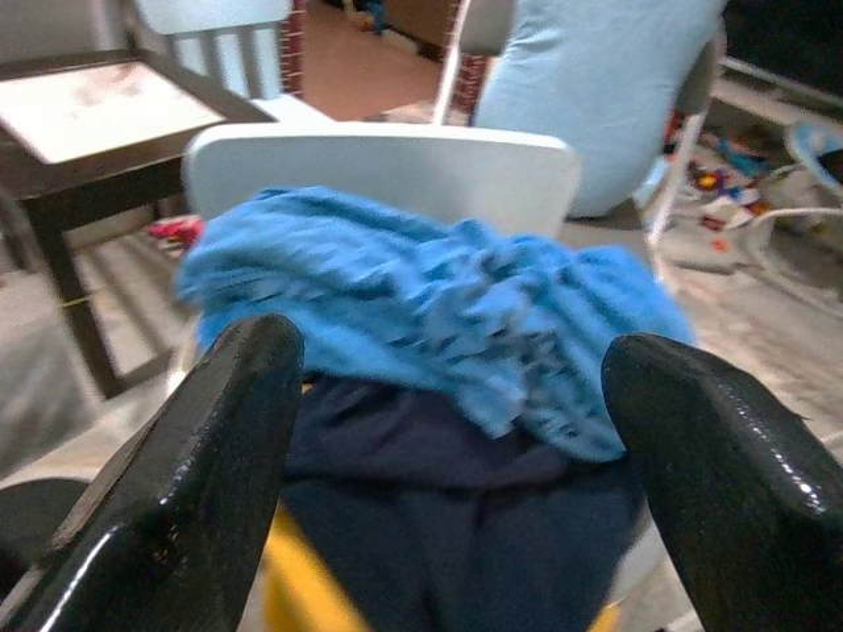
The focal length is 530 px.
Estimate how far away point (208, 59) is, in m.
1.189
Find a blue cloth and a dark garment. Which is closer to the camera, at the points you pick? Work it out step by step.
Blue cloth: pixel (589, 75), depth: about 83.9 cm
Dark garment: pixel (449, 527), depth: about 25.6 cm
Depths: 25.6 < 83.9
Closer to the camera: dark garment
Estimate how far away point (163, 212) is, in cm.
131.1
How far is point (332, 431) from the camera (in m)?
0.274
